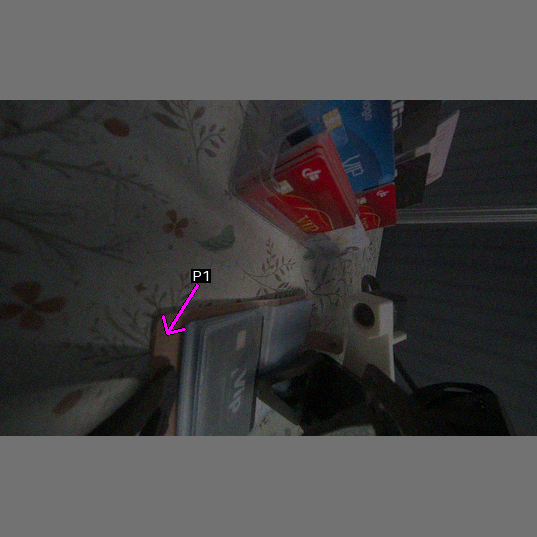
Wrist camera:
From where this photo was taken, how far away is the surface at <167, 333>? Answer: 3.7 in.
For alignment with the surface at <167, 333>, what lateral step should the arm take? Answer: For the surface at <167, 333>: 2.0 in left.
